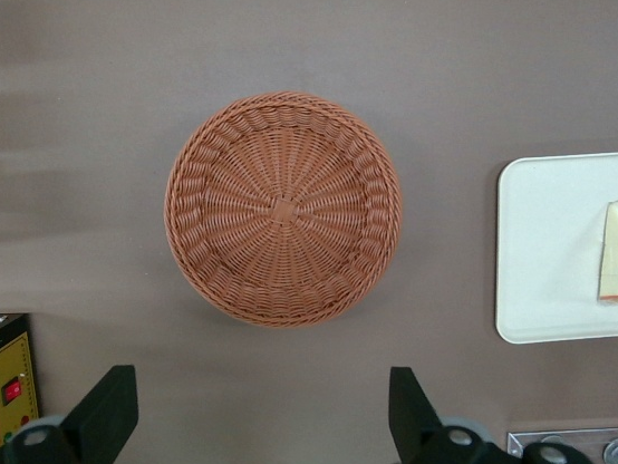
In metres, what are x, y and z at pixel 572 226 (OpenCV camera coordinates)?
(0.370, -0.007, 0.613)

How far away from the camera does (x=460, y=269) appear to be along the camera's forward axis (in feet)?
2.022

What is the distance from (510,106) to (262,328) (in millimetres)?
455

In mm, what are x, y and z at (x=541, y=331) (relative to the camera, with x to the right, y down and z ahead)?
(339, 146, 635)

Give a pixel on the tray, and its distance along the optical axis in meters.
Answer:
(547, 251), 0.617 meters

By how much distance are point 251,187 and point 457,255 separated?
0.303m

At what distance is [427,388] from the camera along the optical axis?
2.108 ft

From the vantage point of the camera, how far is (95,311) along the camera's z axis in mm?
598

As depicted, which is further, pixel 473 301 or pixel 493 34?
pixel 473 301

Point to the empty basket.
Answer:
(282, 210)

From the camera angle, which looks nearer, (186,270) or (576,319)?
(186,270)

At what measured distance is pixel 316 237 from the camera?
1.914 feet

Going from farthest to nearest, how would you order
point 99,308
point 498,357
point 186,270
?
point 498,357 → point 99,308 → point 186,270

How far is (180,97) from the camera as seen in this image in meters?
0.557

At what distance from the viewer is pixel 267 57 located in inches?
21.85

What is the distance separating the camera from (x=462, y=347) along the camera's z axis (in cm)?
63.5

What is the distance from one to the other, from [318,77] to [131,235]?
0.328 meters

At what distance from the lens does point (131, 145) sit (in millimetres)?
564
